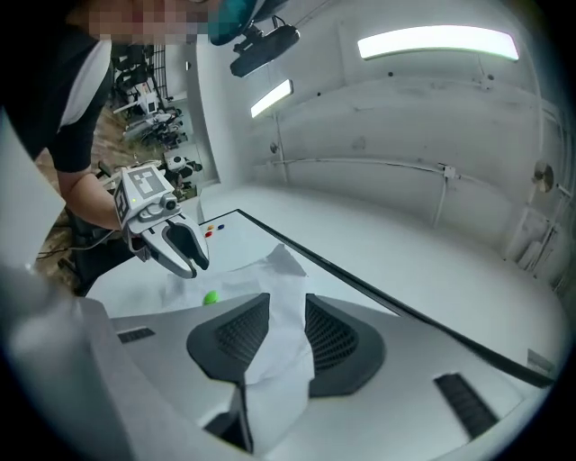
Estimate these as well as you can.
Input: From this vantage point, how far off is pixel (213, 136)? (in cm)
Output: 286.2
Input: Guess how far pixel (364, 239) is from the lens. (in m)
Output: 0.986
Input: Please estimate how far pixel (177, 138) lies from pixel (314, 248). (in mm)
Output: 5817
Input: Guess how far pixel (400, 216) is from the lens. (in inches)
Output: 47.5
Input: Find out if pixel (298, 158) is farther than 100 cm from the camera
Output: yes
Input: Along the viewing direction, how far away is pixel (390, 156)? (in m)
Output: 1.263
